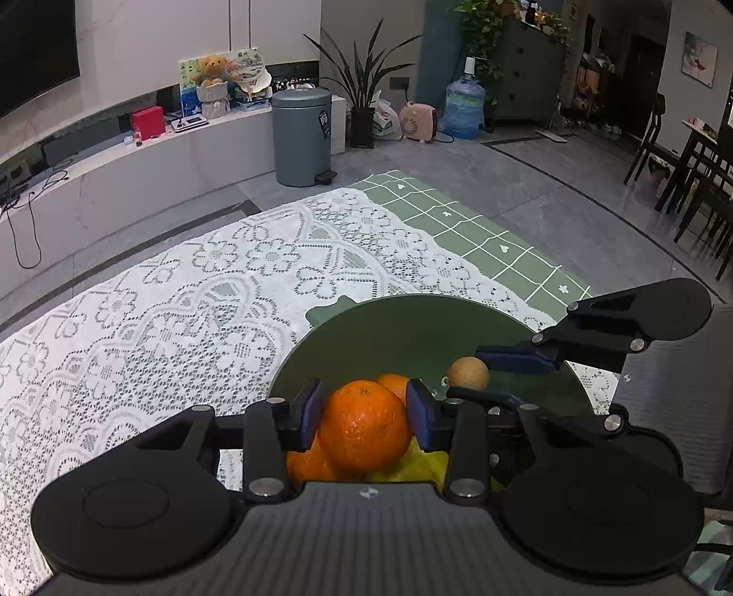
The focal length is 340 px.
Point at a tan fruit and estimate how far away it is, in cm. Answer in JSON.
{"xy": [468, 374], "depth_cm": 19.6}
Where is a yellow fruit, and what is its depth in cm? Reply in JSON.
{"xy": [412, 463], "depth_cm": 16.6}
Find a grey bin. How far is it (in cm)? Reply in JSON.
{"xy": [301, 135], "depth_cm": 123.2}
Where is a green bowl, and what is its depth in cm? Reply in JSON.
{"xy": [367, 330], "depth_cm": 23.4}
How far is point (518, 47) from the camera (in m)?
1.832
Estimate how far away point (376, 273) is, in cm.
37.2
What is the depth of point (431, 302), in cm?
23.7
